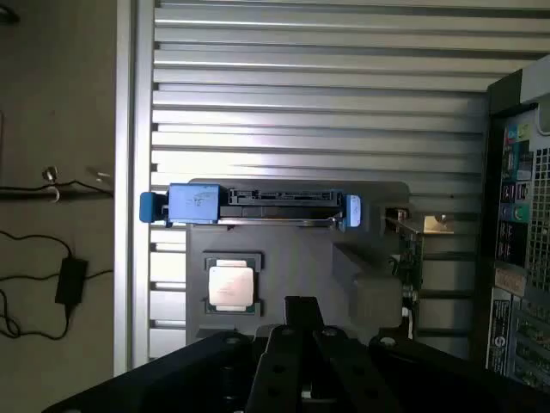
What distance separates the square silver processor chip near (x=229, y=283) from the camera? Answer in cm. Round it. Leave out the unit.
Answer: 32
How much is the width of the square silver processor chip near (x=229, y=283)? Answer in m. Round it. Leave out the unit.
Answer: 0.04
